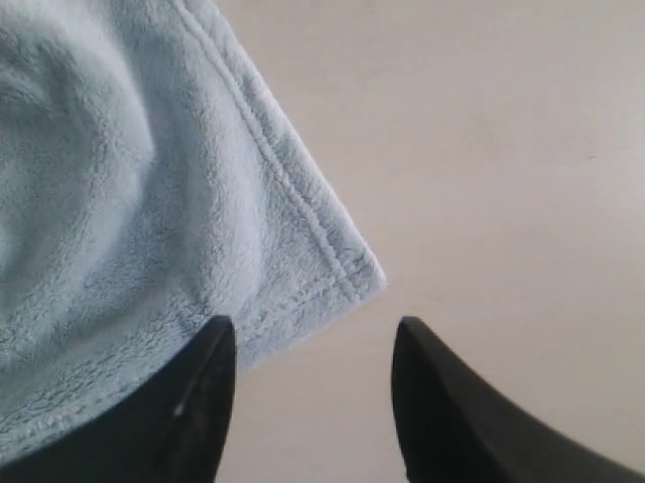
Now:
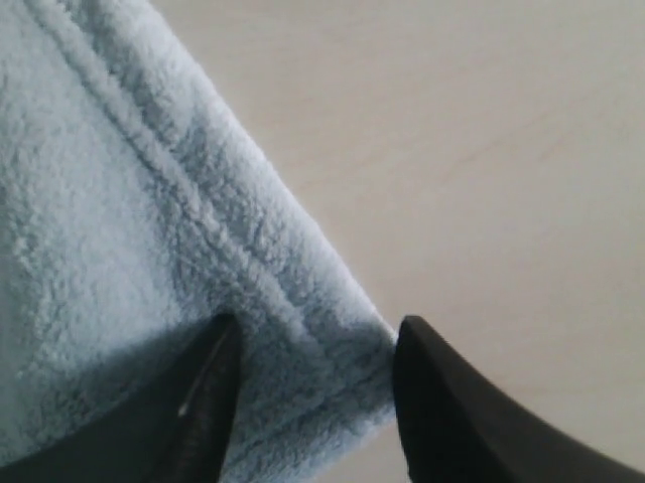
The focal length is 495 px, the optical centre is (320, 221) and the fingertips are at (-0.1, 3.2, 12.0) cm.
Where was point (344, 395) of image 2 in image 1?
[345, 279]
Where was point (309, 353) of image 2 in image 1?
[329, 254]
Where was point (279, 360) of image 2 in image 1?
[315, 258]
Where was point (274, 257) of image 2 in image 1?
[315, 201]
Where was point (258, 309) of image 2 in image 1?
[306, 228]
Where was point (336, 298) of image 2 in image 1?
[342, 225]
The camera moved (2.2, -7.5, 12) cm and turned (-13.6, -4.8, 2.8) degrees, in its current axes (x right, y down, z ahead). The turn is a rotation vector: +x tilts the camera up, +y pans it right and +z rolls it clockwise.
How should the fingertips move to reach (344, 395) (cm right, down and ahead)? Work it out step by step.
Match in image 1: (345, 279)
Lens distortion: small
Corrected for the turn = (345, 279) rotated by (13.6, 4.8, -2.8) degrees = (387, 159)
Shift in y = 159 - 395 = -236 px
Pixels from centre = 159 - 221 = -62 px
Depth = (focal length * move down - pixels from centre * move ahead) / shift = (495 * (-7.5) - (-62) * 12) / (-236) = (-3712.5 - (-744)) / (-236) = -2968.5 / (-236) = 12.6 cm
Right of the camera = (x - centre x) * depth / focal length = (344 - 320) * 12.6 / 495 = 0.6 cm
Down from the camera = (y - centre y) * depth / focal length = (395 - 221) * 12.6 / 495 = 4.4 cm
Offset = (right, down, depth) - fingertips = (0.6, 4.4, 12.6) - (-0.1, 3.2, 12.0) = (0.7, 1.2, 0.6) cm
Between the fingers? maybe
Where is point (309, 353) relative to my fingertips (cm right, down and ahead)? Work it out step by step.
Match in image 1: (329, 254)
Lens distortion: small
Corrected for the turn = (329, 254) rotated by (13.6, 4.8, -2.8) degrees = (370, 134)
Shift in y = 134 - 353 = -219 px
Pixels from centre = 134 - 221 = -87 px
Depth = (focal length * move down - pixels from centre * move ahead) / shift = (495 * (-7.5) - (-87) * 12) / (-219) = (-3712.5 - (-1044)) / (-219) = -2668.5 / (-219) = 12.2 cm
Right of the camera = (x - centre x) * depth / focal length = (309 - 320) * 12.2 / 495 = -0.3 cm
Down from the camera = (y - centre y) * depth / focal length = (353 - 221) * 12.2 / 495 = 3.3 cm
Offset = (right, down, depth) - fingertips = (-0.3, 3.3, 12.2) - (-0.1, 3.2, 12.0) = (-0.2, 0.1, 0.2) cm
Between the fingers? yes
